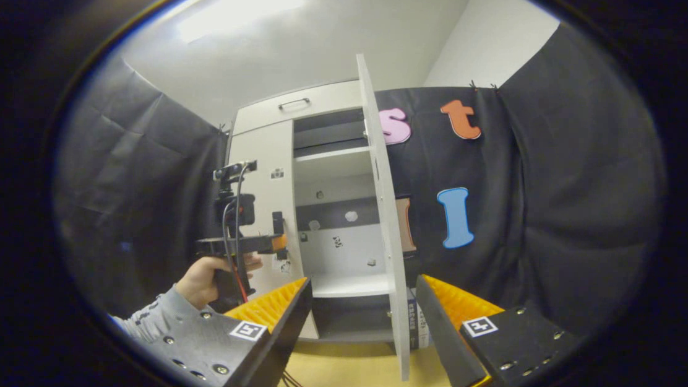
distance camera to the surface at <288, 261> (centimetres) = 47
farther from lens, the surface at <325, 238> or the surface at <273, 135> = surface at <325, 238>
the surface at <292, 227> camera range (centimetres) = 49
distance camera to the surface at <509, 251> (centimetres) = 71
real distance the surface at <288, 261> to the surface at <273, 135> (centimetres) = 42
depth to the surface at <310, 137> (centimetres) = 73
